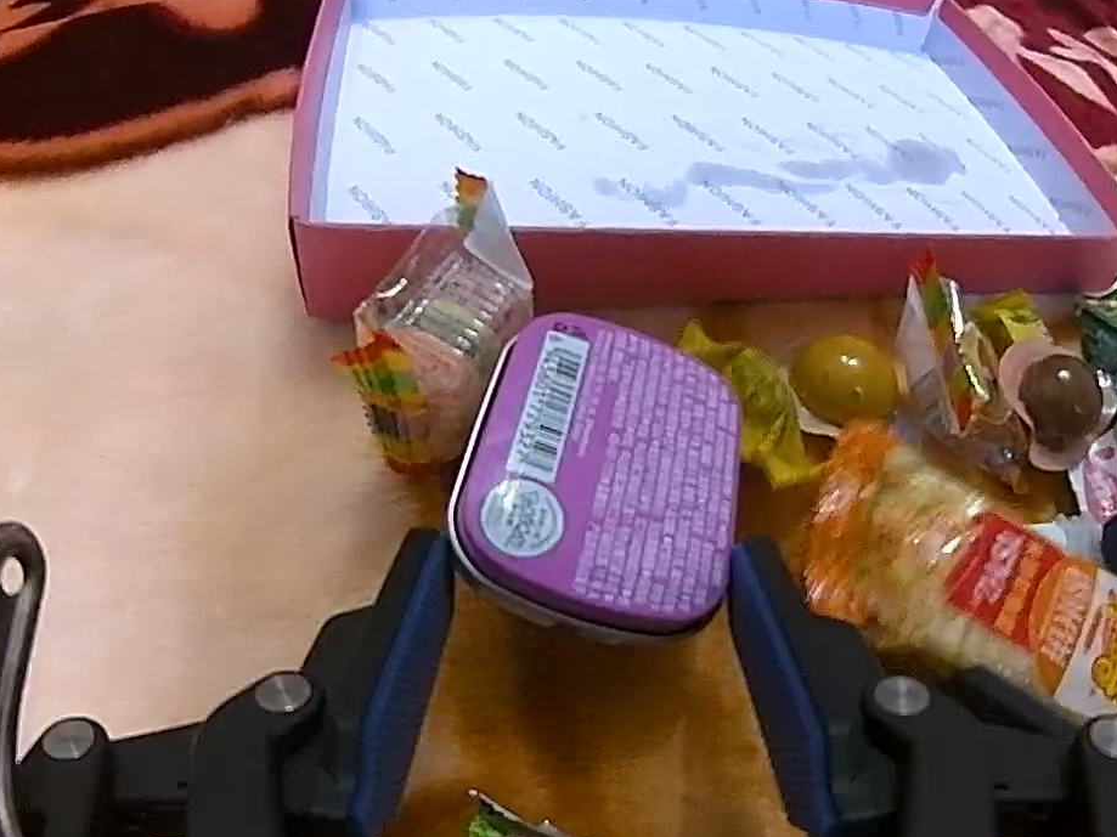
Question: If we cropped this photo down to only its right half, would the yellow candy at pixel (841, 377) still be in it?
Answer: yes

Question: With x increasing rightward, is the step dx from the image centre to the yellow candy at pixel (841, 377) positive?
Answer: yes

